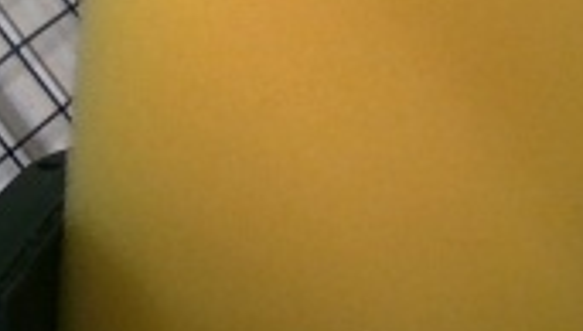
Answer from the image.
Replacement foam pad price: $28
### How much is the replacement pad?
$28

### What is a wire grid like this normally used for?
A wire grid is normally used as a rack, shelf or panel to hold or hang things.

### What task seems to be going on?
Possibly approaching or handling a yellow object

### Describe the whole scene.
A blurry, plain yellow surface fills most of the view at very close range. Along the left edge there is a black wire grid over a pale background, with a dark piece below it that may be part of the gripper.

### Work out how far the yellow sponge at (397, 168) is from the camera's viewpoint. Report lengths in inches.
2.8

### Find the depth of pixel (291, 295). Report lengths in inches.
2.8

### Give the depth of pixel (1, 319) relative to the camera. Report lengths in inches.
2.6

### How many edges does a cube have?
A cube has 12 edges.

